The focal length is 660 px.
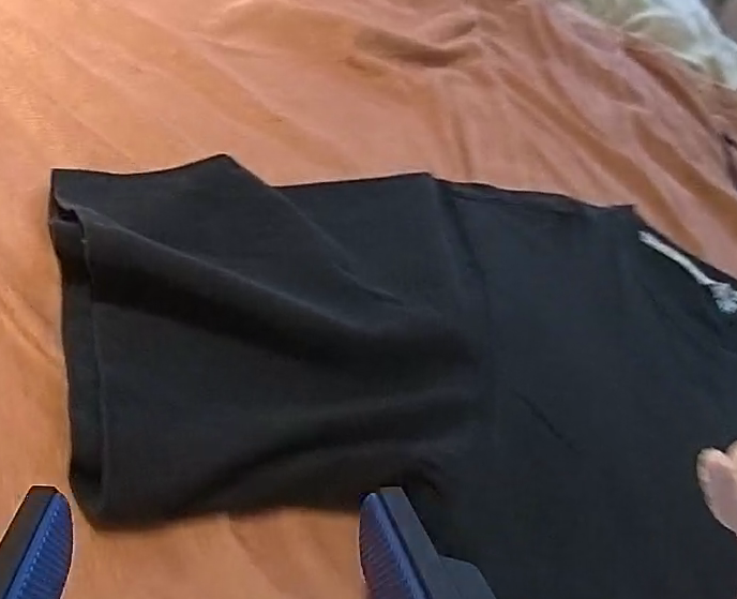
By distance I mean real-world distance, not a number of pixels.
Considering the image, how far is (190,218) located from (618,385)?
9.16 inches

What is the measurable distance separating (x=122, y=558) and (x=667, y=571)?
0.771 feet

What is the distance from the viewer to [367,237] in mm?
304

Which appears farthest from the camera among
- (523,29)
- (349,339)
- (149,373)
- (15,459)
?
(523,29)

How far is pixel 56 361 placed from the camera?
198mm

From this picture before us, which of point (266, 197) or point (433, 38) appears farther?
point (433, 38)

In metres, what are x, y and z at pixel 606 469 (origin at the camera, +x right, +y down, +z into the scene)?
(0.114, 0.076, 0.285)

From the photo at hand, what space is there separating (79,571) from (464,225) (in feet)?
0.852

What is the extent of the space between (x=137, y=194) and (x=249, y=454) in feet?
0.391

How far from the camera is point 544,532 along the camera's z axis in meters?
0.243

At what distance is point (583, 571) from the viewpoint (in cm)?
23.7

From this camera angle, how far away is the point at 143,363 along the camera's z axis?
0.208 meters

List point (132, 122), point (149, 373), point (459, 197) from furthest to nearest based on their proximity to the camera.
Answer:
point (459, 197) > point (132, 122) > point (149, 373)

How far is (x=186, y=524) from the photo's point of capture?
0.611 feet

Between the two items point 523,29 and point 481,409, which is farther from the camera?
point 523,29

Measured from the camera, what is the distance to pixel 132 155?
277mm

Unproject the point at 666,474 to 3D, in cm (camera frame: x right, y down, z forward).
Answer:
(15.8, 8.5, 30.6)

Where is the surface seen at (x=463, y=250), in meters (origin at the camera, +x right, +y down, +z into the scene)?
(0.049, -0.025, 0.335)

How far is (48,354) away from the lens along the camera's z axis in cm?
19.9

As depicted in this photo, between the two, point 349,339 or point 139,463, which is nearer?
point 139,463

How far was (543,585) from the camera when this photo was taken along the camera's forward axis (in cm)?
22.5

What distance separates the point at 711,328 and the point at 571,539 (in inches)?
9.91

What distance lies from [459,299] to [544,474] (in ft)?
0.294
